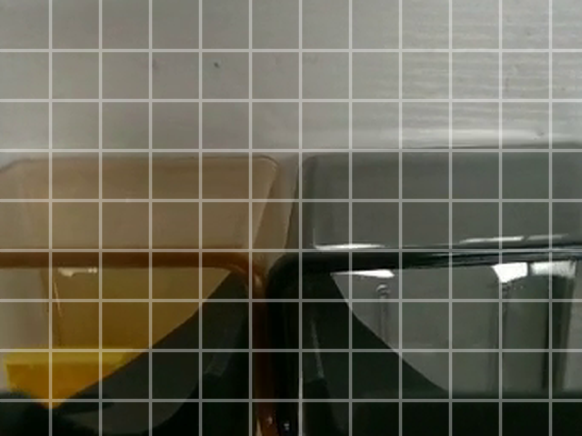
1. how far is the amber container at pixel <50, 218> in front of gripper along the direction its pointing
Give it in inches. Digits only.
0.6
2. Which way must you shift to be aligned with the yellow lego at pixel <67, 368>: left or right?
left
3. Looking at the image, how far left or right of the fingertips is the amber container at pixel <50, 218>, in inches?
left: 2.2
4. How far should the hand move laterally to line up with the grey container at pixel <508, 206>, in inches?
right: 1.8
